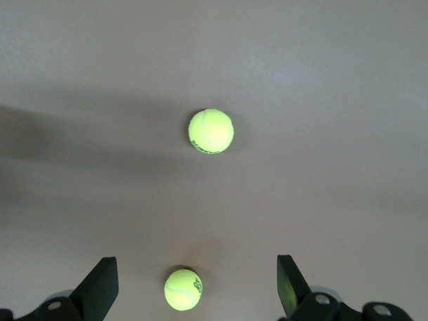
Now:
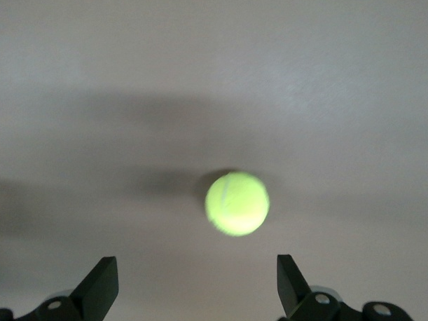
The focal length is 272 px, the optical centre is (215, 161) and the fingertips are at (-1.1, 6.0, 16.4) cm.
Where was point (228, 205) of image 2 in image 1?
[204, 127]
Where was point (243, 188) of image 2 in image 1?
[216, 116]
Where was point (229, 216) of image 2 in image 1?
[205, 135]
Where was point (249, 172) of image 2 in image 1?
[220, 110]
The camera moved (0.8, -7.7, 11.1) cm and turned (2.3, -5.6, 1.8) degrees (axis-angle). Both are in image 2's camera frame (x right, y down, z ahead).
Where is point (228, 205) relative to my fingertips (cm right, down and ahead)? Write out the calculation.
In image 1: (204, 127)
Lens distortion: small
Corrected for the turn = (204, 127) rotated by (-2.3, 5.6, -1.8) degrees = (230, 138)
Shift in y = 138 - 205 = -67 px
Pixels from centre = 138 - 161 = -23 px
Depth = (focal length * move down - pixels from centre * move ahead) / shift = (272 * (-7.7) - (-23) * 11.1) / (-67) = (-2094.4 - (-255.3)) / (-67) = -1839.1 / (-67) = 27.4 cm
Right of the camera = (x - centre x) * depth / focal length = (228 - 215) * 27.4 / 272 = 1.3 cm
Down from the camera = (y - centre y) * depth / focal length = (205 - 161) * 27.4 / 272 = 4.4 cm
From the fingertips = (right, down, depth) - fingertips = (1.3, 4.4, 27.4) - (-1.1, 6.0, 16.4) = (2.4, -1.6, 11.0) cm
Is that point where the fingertips would close? no
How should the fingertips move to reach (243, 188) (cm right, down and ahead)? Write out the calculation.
In image 1: (216, 116)
Lens distortion: small
Corrected for the turn = (216, 116) rotated by (-2.3, 5.6, -1.8) degrees = (241, 127)
Shift in y = 127 - 188 = -61 px
Pixels from centre = 127 - 161 = -34 px
Depth = (focal length * move down - pixels from centre * move ahead) / shift = (272 * (-7.7) - (-34) * 11.1) / (-61) = (-2094.4 - (-377.4)) / (-61) = -1717 / (-61) = 28.1 cm
Right of the camera = (x - centre x) * depth / focal length = (243 - 215) * 28.1 / 272 = 2.9 cm
Down from the camera = (y - centre y) * depth / focal length = (188 - 161) * 28.1 / 272 = 2.8 cm
From the fingertips = (right, down, depth) - fingertips = (2.9, 2.8, 28.1) - (-1.1, 6.0, 16.4) = (4.0, -3.2, 11.7) cm
Is that point where the fingertips would close? no
